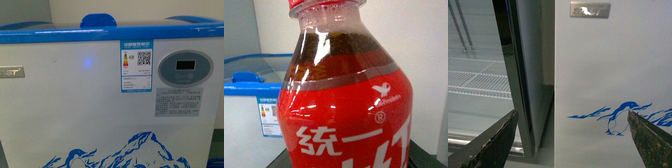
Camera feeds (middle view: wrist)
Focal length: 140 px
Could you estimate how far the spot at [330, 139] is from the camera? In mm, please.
roughly 63 millimeters

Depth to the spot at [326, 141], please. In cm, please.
roughly 6.4 centimeters

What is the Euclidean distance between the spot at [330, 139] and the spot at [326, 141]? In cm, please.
roughly 0.2 centimeters

